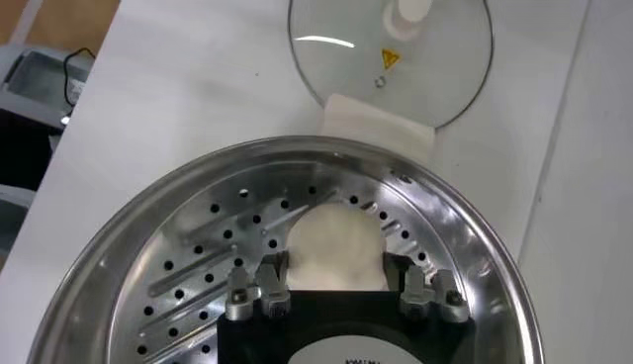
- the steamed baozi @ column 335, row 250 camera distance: 22.2 cm
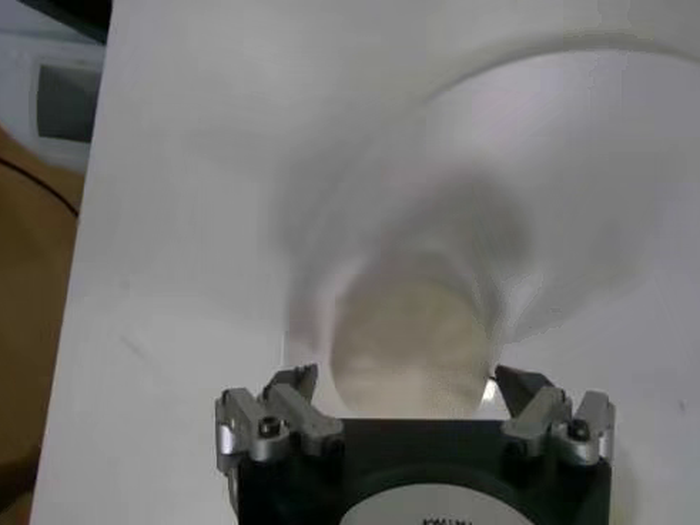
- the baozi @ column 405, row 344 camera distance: 20.7 cm
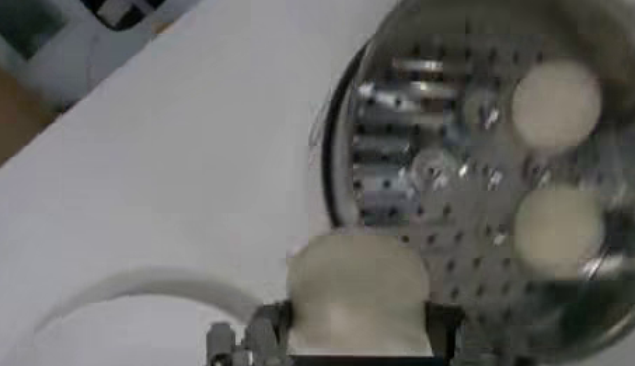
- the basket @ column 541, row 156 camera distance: 40.5 cm
